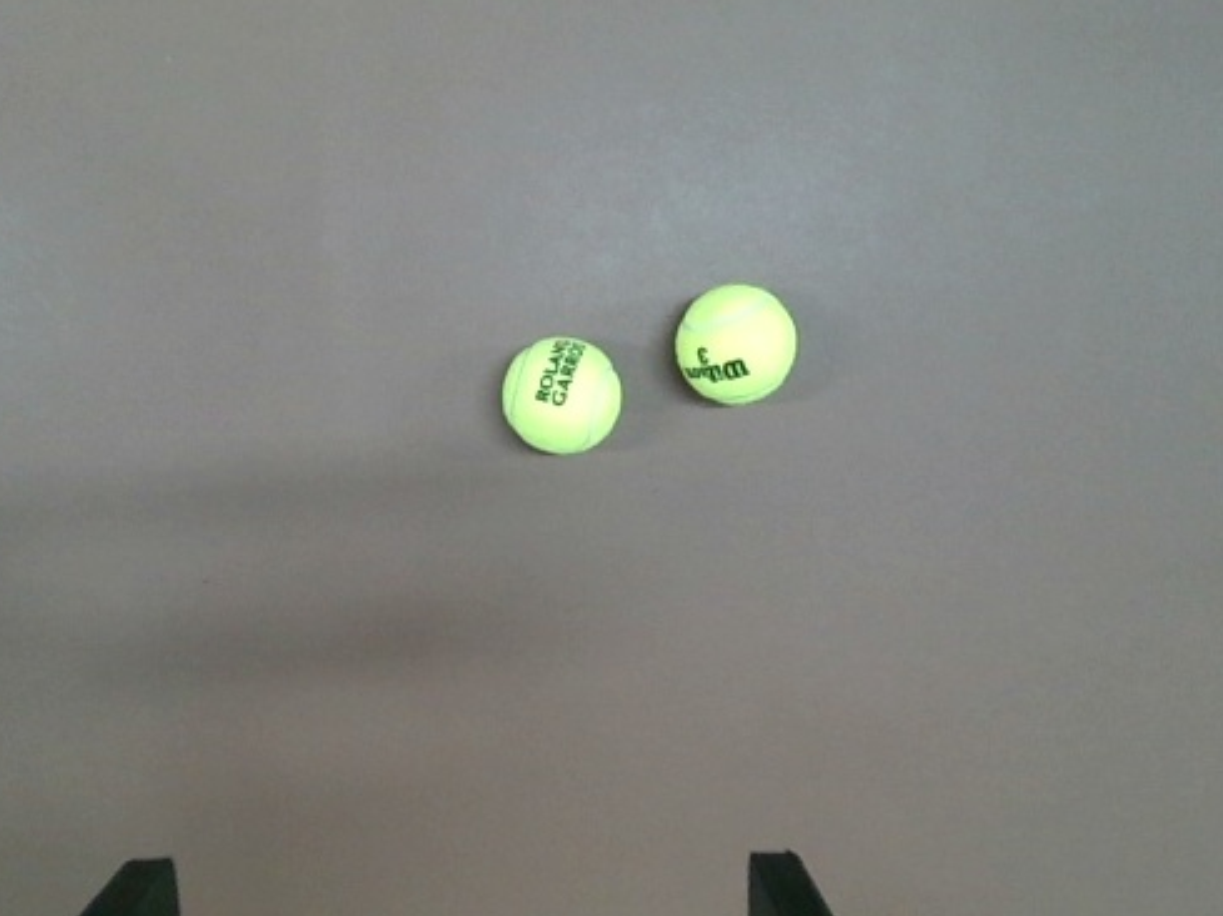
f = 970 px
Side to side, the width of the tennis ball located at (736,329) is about 6.6 centimetres.
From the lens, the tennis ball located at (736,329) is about 53.2 centimetres away.
